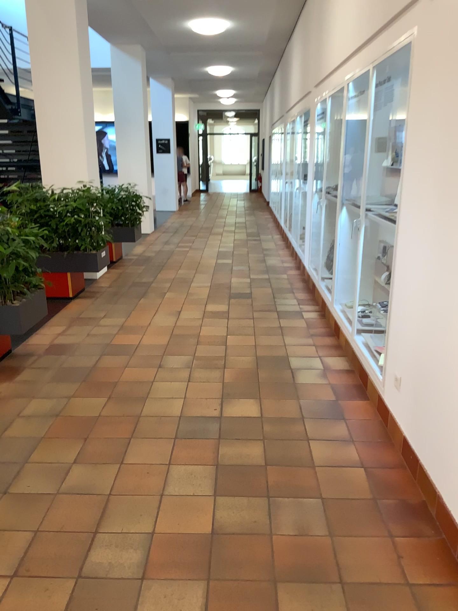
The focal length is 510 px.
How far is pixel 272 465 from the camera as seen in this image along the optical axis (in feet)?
8.68

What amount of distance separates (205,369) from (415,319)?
1735 mm

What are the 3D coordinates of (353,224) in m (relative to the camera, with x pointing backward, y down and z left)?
(-4.56, -0.67, -1.12)

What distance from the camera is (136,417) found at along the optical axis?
10.2ft

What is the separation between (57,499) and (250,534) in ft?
3.03

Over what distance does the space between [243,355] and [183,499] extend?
5.81 feet

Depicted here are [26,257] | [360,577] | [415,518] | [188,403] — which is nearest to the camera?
[360,577]

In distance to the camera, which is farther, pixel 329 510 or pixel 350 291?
pixel 350 291

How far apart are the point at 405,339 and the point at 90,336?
2800 millimetres

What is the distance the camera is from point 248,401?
3338 millimetres

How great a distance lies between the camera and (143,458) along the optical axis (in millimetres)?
2699

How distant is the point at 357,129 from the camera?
14.2 ft

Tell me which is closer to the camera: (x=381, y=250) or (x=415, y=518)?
(x=415, y=518)

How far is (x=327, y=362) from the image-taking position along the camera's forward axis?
12.8ft

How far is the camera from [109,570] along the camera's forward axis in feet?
6.52

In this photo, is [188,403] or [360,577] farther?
[188,403]

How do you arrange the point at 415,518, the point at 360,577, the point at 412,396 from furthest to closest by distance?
the point at 412,396 > the point at 415,518 > the point at 360,577

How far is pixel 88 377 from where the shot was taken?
12.0 feet

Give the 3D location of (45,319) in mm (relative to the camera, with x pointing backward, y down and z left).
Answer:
(-4738, 196, 1707)

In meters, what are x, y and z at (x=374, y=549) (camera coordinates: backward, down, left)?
(-2.09, 1.03, -0.60)

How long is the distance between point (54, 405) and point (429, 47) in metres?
2.88

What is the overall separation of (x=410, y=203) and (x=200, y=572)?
1923 millimetres

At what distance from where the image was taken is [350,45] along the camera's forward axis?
3824 mm
